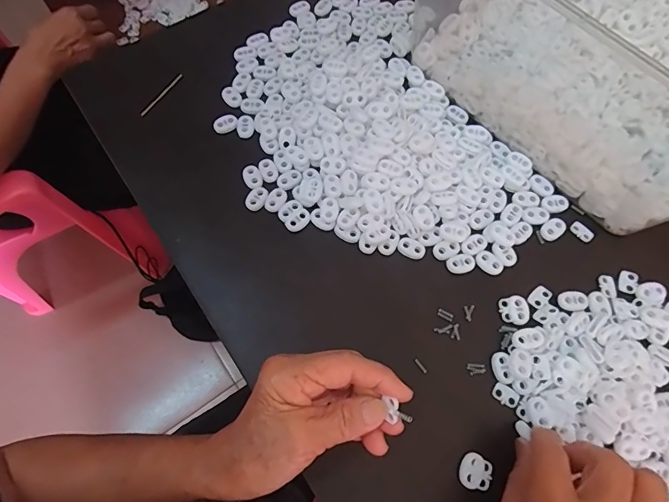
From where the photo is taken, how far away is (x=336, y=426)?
0.806 ft

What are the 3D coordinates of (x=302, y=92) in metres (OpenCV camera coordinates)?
(-0.030, -0.149, 0.393)

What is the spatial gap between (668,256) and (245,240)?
0.348 m

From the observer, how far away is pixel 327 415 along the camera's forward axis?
0.814 feet

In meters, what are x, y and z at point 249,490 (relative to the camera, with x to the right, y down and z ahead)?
(-0.050, 0.140, 0.243)

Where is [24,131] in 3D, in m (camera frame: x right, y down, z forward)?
(-0.464, -0.179, 0.608)

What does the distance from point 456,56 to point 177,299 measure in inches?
33.80

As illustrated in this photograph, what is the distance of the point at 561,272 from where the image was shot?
1.143 ft

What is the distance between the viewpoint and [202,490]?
0.250 metres

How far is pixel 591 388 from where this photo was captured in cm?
30.4

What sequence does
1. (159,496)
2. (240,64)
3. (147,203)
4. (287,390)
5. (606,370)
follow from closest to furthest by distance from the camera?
1. (287,390)
2. (159,496)
3. (606,370)
4. (147,203)
5. (240,64)

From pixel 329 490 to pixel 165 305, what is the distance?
33.58 inches

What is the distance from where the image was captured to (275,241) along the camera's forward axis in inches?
13.68

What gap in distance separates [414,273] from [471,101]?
170 millimetres

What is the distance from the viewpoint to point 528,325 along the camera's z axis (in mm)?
328

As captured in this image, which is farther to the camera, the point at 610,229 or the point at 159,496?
the point at 610,229

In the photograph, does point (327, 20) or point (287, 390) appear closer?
point (287, 390)

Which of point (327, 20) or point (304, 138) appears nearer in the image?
point (304, 138)

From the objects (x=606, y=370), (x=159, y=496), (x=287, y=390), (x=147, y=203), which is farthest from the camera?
(x=147, y=203)

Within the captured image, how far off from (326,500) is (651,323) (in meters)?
0.277

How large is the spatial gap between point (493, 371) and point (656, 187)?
0.665 feet

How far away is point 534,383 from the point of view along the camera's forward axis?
310 millimetres

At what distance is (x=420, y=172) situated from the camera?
1.181ft
